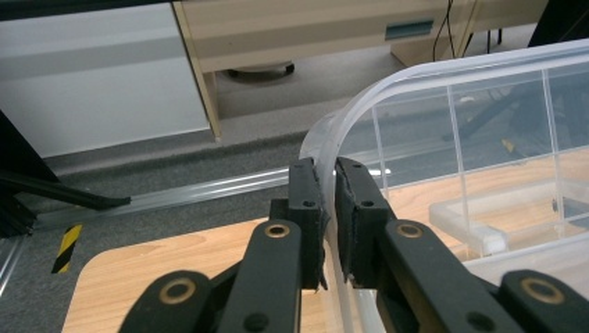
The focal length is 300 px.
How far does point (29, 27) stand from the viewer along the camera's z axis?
932 millimetres

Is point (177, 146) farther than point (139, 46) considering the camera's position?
Yes

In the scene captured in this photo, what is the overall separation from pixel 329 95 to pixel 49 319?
4.694ft

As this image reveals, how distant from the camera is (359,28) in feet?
3.984

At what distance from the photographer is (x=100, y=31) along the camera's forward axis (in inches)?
38.72

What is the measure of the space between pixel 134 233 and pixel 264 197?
474 millimetres

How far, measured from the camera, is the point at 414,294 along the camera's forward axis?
0.057 metres

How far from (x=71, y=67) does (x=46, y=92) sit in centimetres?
14.6

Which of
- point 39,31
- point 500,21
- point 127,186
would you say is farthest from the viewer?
point 500,21

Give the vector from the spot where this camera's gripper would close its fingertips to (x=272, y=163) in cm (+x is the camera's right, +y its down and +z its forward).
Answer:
(-10.0, -1.6, 116.6)

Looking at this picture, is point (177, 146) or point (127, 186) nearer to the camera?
point (127, 186)

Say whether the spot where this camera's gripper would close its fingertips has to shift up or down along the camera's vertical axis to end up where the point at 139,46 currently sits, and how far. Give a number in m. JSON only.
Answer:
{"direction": "up", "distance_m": 0.422}

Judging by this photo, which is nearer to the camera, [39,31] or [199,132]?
[39,31]

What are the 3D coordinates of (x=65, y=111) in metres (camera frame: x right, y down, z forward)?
(-0.870, -0.205, 1.137)

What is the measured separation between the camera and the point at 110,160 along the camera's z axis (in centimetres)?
133.2

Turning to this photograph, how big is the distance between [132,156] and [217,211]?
0.543 metres

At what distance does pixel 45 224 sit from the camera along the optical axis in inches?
42.83

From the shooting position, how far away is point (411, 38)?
130.1 cm

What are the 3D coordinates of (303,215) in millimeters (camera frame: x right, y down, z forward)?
(3, 13, 80)

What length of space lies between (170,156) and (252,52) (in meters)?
0.580

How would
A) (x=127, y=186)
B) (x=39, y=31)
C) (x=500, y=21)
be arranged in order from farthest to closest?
(x=500, y=21), (x=127, y=186), (x=39, y=31)

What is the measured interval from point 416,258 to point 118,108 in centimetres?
135.0

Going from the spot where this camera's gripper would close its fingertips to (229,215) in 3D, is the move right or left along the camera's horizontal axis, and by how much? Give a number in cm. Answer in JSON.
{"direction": "left", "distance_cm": 24.4}

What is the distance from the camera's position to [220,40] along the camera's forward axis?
1120mm

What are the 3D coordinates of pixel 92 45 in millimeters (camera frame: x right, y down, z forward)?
(-680, -406, 1005)

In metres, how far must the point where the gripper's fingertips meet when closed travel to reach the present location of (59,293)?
1.141

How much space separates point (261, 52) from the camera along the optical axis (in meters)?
1.185
